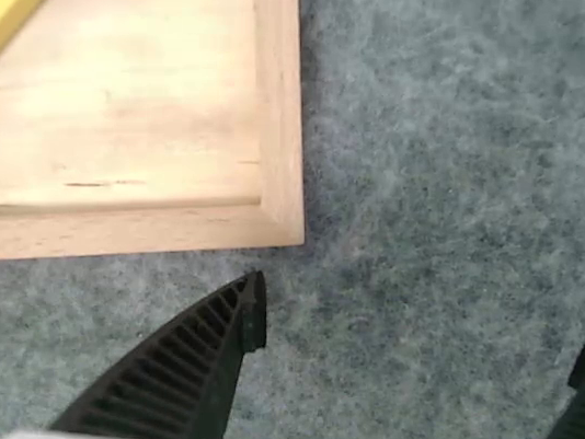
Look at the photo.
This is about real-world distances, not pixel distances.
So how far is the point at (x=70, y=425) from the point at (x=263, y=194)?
Roughly 6.9 centimetres.
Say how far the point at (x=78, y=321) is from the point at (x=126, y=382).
Roughly 5.2 centimetres.
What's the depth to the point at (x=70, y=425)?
Roughly 7.7 centimetres.
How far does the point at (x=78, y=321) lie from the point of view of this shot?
Roughly 13.2 centimetres.
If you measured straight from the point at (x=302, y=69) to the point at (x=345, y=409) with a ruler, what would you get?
Roughly 9.5 centimetres.
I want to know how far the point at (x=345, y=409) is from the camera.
Roughly 14.2 centimetres.
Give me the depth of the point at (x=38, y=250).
Roughly 11.9 centimetres.
